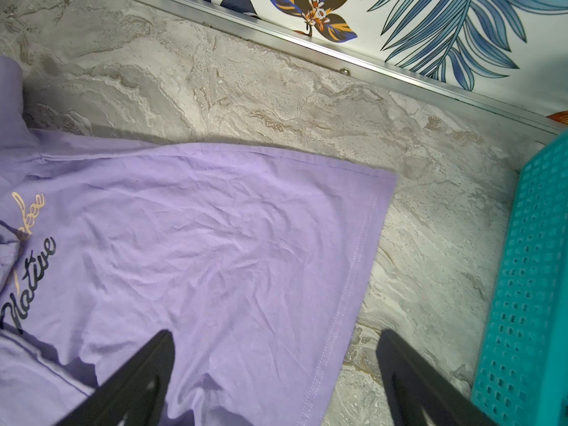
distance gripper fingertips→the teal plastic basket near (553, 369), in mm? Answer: The separation between the fingertips and the teal plastic basket near (553, 369) measures 202 millimeters.
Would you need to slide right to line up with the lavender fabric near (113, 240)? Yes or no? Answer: no
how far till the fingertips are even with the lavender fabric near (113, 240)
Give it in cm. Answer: Ignoring sideways offset, the lavender fabric near (113, 240) is ahead of the fingertips along the approach axis by 18.5 centimeters.
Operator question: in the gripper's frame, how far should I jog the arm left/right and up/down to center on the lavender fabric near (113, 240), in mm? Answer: The in-plane displacement from the gripper axis to the lavender fabric near (113, 240) amounts to 208 millimeters to the left and 78 millimeters down.
